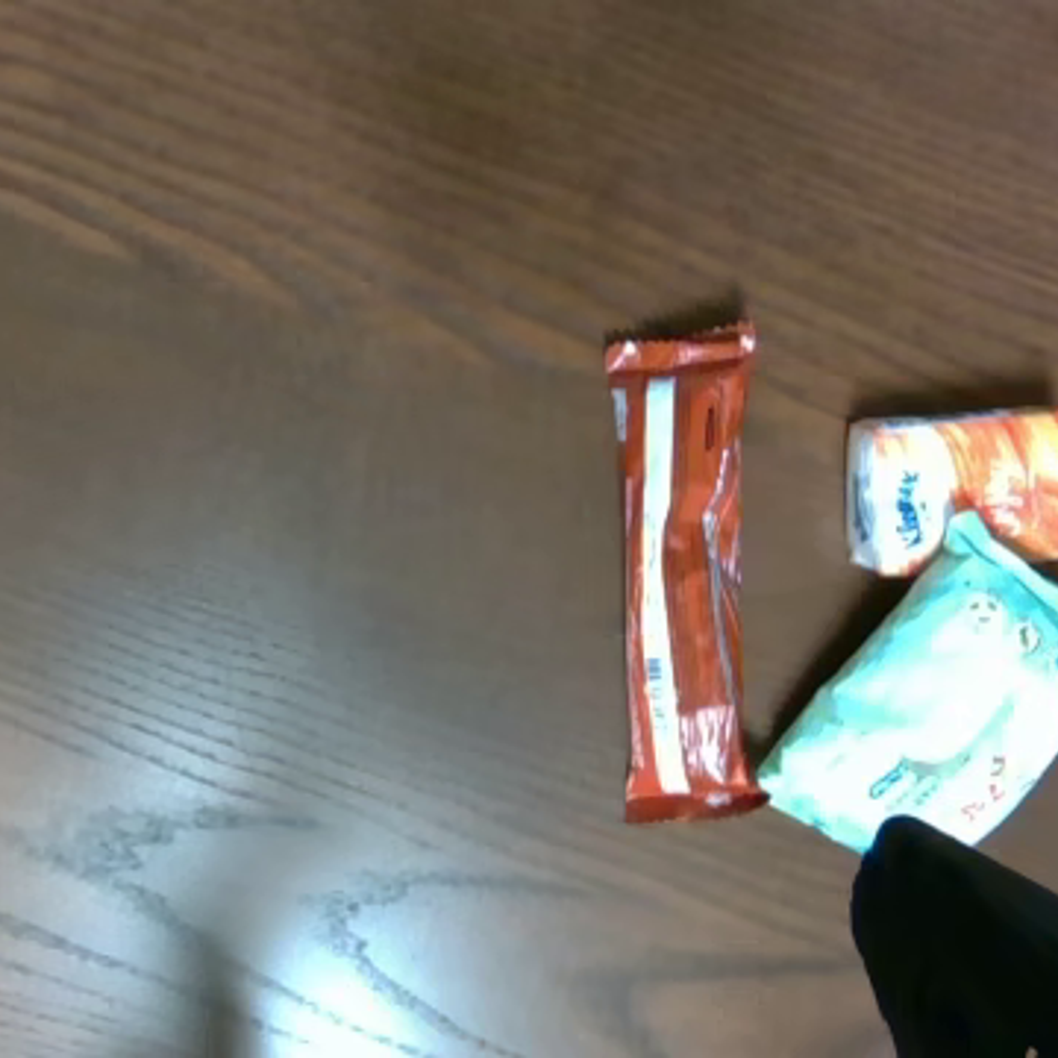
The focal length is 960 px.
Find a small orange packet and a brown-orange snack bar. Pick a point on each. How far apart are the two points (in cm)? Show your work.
Small orange packet: pixel (994, 465), depth ~ 32.6 cm
Brown-orange snack bar: pixel (680, 377), depth ~ 33.7 cm
Difference across the image ~ 11.0 cm
Depth difference = 33.7 - 32.6 = 1.1 cm
Distance = sqrt(difference across the image**2 + depth difference**2) = sqrt(11.0**2 + 1.1**2) = 11.1 cm
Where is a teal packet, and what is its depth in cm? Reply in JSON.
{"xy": [924, 739], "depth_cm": 32.7}
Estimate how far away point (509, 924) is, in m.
0.369
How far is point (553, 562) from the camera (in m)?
0.357
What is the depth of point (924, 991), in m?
0.084
